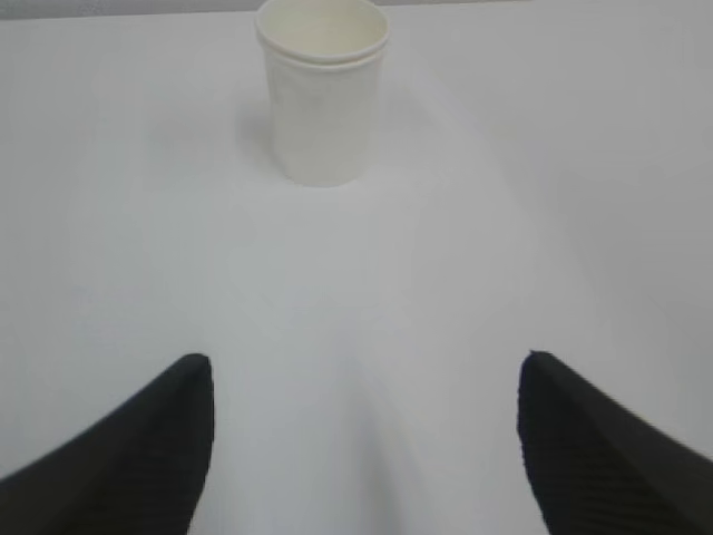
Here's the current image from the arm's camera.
From this vantage point, how far off is the cup at (324, 90)?
From where the picture was taken, the cup at (324, 90) is about 26.4cm away.
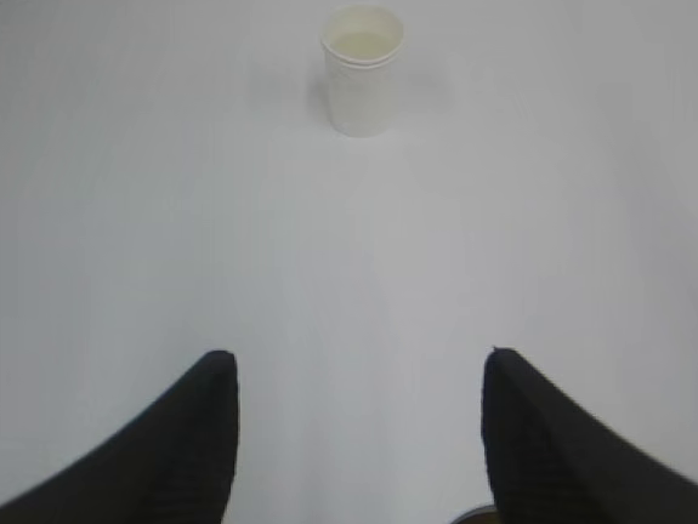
From this vantage point, how far off is the cup at (362, 68)?
From where the picture was taken, the cup at (362, 68) is about 44.6cm away.
